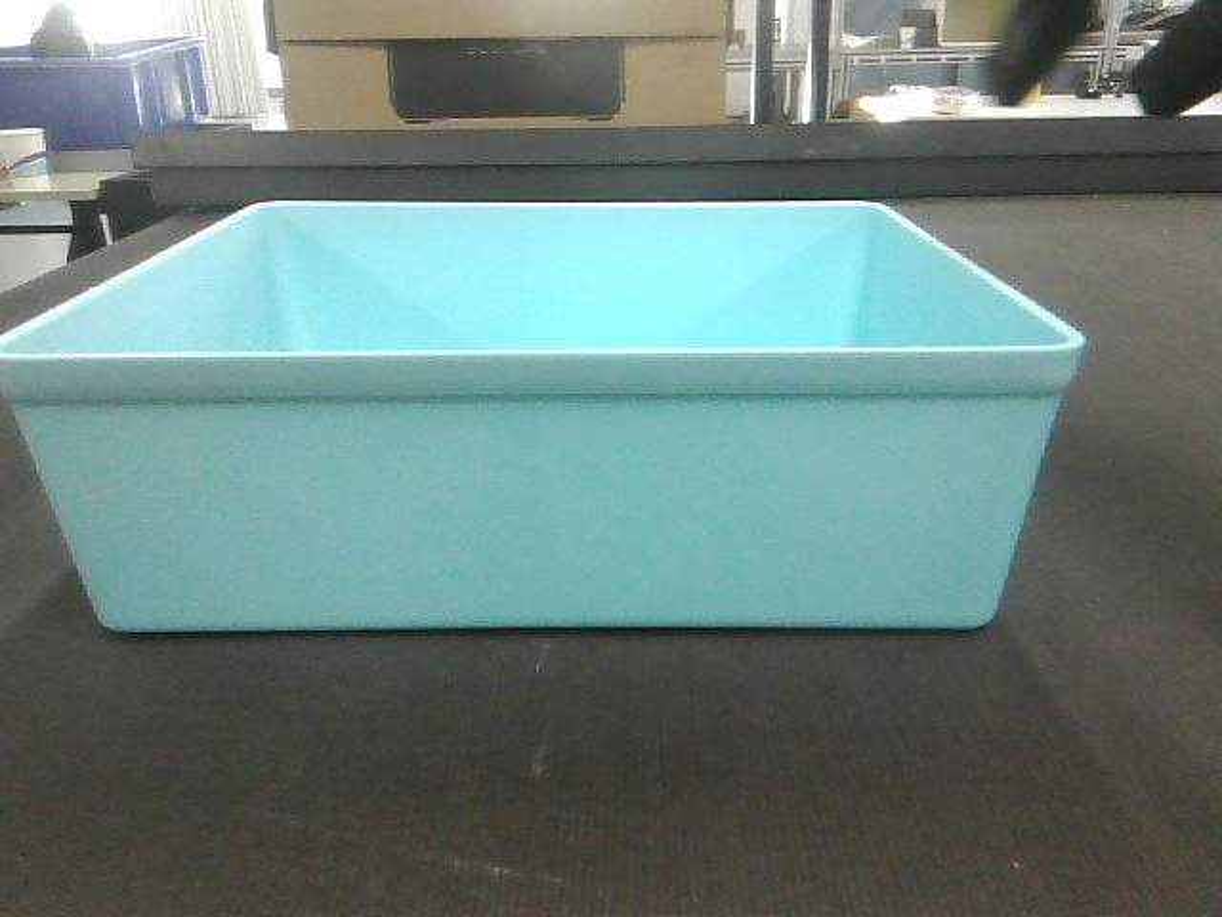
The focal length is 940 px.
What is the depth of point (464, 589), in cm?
30.2
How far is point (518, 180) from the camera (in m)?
1.03
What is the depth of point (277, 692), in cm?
28.8
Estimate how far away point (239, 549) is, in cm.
29.6
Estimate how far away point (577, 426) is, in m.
0.28
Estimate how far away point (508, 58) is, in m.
1.01
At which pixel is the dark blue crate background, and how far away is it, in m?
(98, 100), 0.317 m
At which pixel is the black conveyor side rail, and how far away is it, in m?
(1039, 159), 0.999 m
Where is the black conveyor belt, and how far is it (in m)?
(1062, 753), 0.261 m
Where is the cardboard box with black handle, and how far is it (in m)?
(344, 63), 1.011 m
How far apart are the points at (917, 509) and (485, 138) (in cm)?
84.8
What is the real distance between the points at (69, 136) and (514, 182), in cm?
110.7
